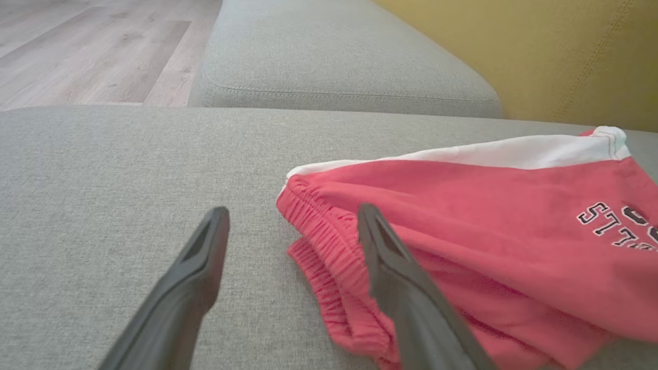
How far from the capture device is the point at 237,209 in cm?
21.3

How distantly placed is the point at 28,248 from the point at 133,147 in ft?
0.386

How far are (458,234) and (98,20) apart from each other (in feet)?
8.113

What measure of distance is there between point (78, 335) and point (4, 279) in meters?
0.062

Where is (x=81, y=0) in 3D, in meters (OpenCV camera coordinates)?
(-1.869, -1.411, 2.212)

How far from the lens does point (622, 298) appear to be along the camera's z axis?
14.1 cm

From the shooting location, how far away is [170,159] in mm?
253

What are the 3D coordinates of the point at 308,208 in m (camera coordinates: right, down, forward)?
(-0.010, 0.012, 0.163)

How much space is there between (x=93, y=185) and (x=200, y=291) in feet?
0.658

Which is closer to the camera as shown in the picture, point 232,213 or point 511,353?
point 511,353

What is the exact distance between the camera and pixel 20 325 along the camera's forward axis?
0.442 feet

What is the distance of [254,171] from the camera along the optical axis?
0.251 metres

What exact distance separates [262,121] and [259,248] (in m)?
0.179

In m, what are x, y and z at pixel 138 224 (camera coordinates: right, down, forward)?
(-0.120, 0.025, 0.193)

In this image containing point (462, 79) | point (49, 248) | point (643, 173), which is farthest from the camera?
point (462, 79)

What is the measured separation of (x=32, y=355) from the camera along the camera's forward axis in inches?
4.98

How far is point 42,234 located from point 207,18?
7.840 feet

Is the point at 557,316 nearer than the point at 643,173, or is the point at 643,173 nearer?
the point at 557,316

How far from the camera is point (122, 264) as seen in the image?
0.553 ft

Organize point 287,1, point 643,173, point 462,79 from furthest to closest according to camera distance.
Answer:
point 287,1 → point 462,79 → point 643,173

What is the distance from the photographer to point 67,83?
113.0 centimetres

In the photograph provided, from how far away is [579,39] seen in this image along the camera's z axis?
0.542 meters

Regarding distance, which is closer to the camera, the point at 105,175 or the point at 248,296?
the point at 248,296
